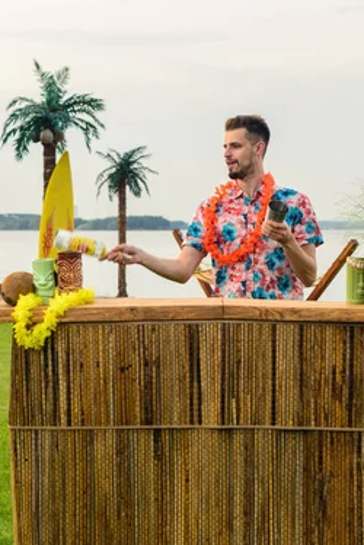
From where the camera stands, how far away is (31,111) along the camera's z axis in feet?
70.2

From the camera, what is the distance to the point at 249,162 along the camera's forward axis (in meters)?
4.11

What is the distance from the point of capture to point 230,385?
3558 mm

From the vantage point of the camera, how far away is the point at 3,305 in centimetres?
374

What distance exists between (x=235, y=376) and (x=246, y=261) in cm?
74

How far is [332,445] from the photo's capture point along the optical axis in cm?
358

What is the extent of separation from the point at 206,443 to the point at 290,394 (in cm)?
34

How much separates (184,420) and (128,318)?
402mm

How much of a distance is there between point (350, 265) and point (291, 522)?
3.03 feet

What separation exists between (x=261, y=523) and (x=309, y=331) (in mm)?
703

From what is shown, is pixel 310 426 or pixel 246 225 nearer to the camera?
pixel 310 426

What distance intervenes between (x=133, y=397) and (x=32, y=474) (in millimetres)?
461

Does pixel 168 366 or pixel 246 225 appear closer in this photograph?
pixel 168 366

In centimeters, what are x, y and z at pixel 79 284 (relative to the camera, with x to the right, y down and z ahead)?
(-36, 4, 367)

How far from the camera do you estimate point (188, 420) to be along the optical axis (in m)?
3.58

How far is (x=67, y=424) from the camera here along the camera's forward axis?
3632 millimetres

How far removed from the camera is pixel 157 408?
141 inches

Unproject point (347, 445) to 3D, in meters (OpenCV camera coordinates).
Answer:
(0.57, 0.60, 3.58)

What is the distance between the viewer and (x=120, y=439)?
11.9ft

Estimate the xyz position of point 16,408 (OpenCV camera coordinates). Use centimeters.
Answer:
(-58, 47, 363)

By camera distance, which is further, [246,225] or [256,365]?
[246,225]
